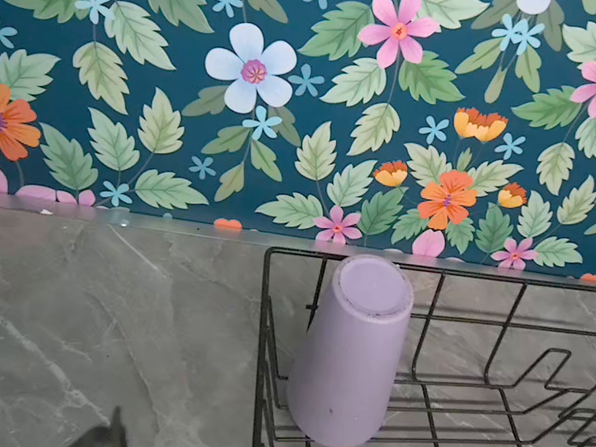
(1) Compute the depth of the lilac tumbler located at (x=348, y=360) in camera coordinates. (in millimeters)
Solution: 345
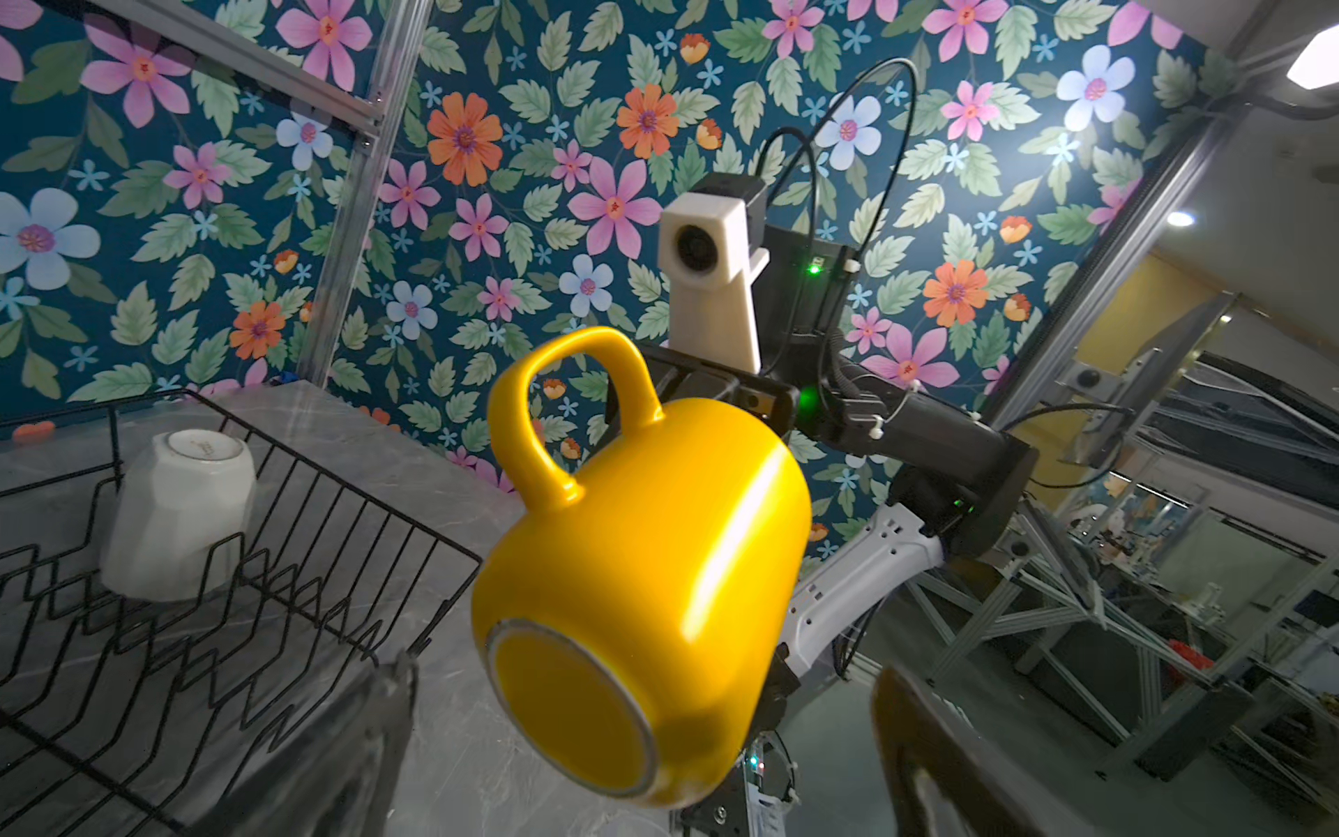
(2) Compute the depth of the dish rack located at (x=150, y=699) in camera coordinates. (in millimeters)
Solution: 337
